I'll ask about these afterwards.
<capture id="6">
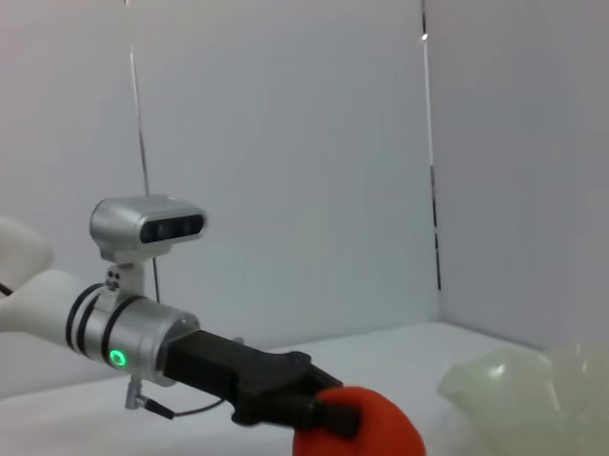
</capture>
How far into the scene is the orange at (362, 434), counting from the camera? About 446 mm
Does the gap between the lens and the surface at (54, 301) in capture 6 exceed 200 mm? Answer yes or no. Yes
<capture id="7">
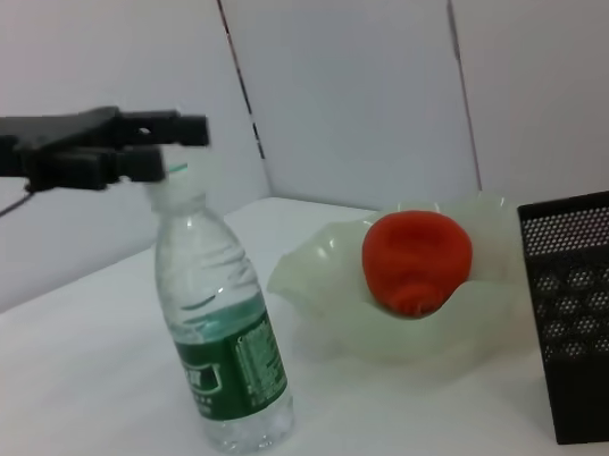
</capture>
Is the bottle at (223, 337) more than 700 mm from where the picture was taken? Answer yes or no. No
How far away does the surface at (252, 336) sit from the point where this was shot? About 399 mm
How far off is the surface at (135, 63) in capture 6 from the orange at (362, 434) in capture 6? About 570 mm
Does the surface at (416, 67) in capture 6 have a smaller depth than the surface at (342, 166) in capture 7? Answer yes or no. No
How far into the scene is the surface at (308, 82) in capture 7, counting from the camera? About 822 mm
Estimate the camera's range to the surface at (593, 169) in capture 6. About 704 mm
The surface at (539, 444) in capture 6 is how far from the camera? About 497 mm
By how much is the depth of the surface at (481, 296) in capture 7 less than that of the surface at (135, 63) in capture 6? 367 mm
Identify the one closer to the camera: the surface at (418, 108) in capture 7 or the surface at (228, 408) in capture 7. The surface at (228, 408) in capture 7
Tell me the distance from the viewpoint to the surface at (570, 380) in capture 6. About 558 mm
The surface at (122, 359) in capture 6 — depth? About 521 mm
